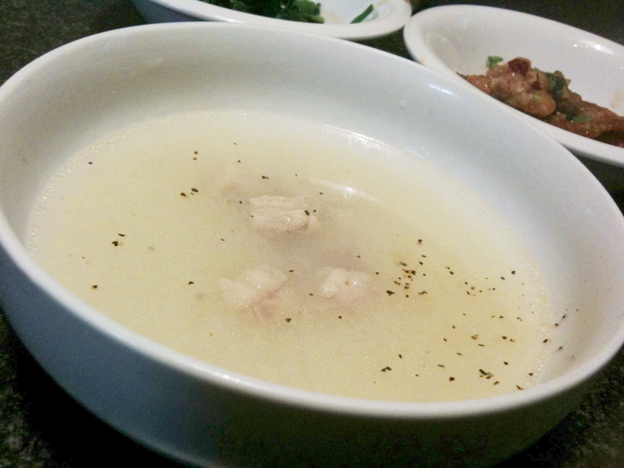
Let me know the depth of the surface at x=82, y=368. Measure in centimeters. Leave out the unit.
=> 15.0
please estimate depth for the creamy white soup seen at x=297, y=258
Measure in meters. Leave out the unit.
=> 0.209
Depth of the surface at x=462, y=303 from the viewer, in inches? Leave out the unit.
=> 8.1
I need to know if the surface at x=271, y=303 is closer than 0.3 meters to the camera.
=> yes
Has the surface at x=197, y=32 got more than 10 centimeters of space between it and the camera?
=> yes
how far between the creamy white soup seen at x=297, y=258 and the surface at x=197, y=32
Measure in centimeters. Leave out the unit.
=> 7.3
